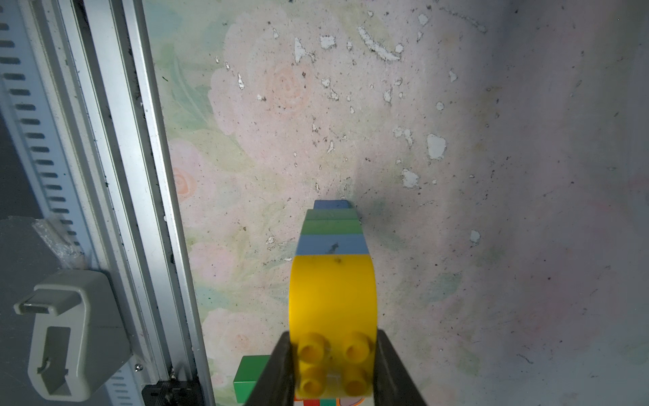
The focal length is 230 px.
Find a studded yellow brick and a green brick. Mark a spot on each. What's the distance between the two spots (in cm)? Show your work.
Studded yellow brick: pixel (332, 289), depth ~ 8.3 cm
Green brick: pixel (314, 226), depth ~ 12.5 cm
Gap in the image plane ~ 2.1 cm
Depth gap = 12.5 - 8.3 = 4.2 cm
Straight-line distance = sqrt(gap in the image plane**2 + depth gap**2) = sqrt(2.1**2 + 4.2**2) = 4.7 cm
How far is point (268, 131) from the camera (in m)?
0.207
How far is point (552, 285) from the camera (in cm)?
26.7
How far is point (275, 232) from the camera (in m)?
0.237
